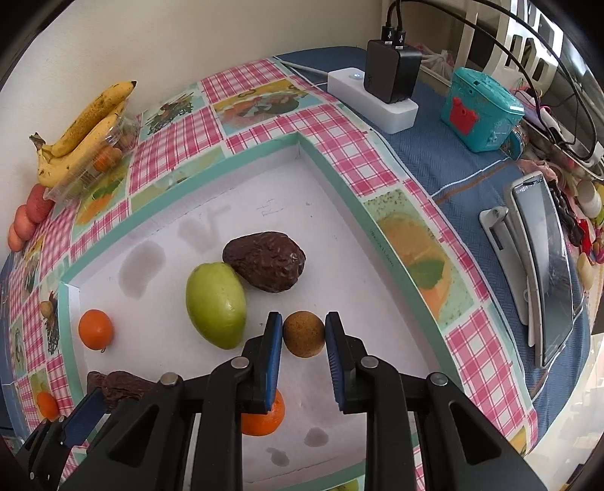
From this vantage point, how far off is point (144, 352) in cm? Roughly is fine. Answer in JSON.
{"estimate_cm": 14}
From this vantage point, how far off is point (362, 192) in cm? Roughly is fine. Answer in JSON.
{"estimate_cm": 18}
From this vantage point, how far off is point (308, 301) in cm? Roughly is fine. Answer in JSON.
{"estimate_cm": 15}
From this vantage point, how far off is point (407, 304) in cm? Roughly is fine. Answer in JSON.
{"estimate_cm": 13}
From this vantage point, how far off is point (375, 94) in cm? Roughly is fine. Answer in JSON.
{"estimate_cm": 19}
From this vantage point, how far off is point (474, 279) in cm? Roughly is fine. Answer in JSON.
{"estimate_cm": 14}
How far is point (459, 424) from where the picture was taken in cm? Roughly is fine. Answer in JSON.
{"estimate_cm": 5}
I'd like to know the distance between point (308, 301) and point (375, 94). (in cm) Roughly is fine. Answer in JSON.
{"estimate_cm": 21}
